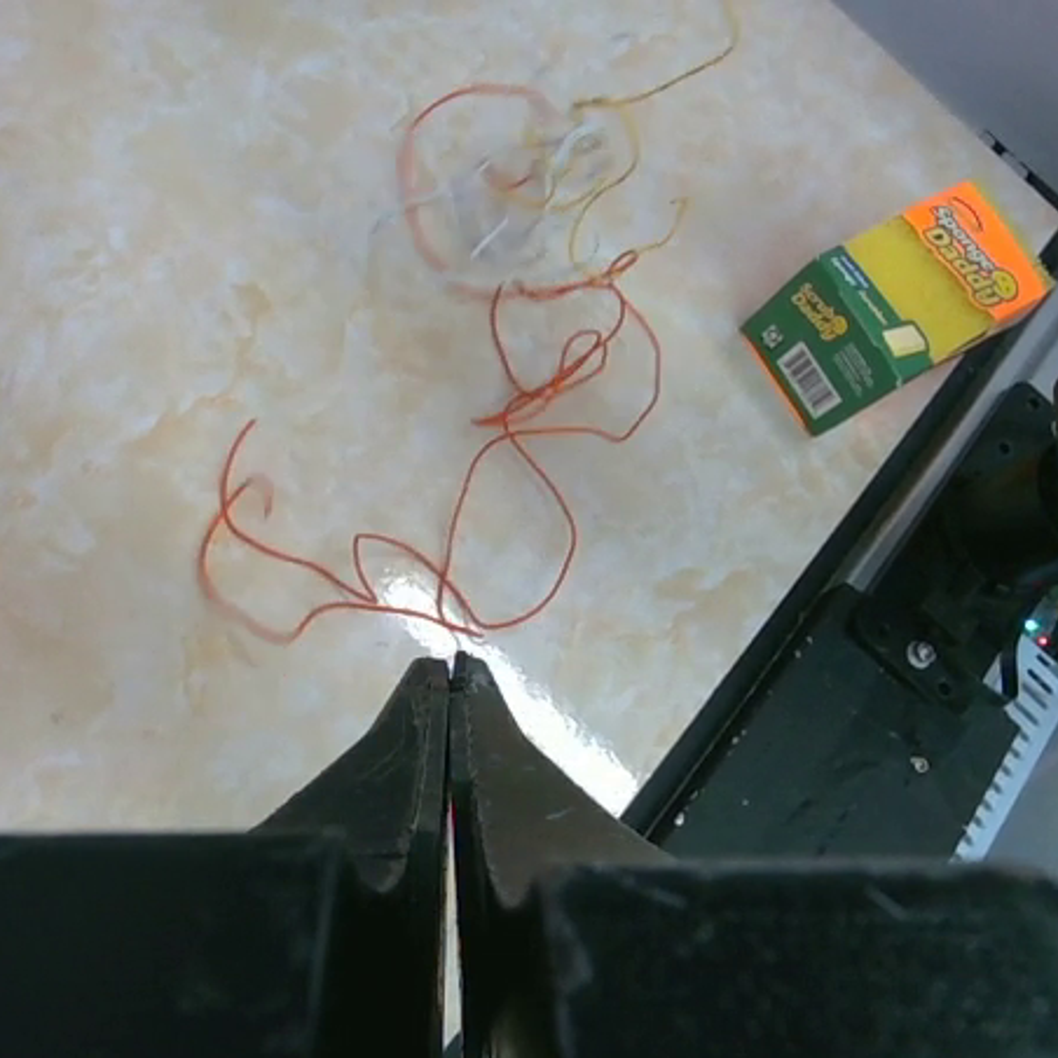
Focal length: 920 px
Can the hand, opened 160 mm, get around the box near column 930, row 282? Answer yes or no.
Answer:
Yes.
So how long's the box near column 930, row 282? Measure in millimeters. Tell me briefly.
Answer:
Somewhere around 133 mm.
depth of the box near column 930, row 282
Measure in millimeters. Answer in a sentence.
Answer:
I'd say 429 mm.
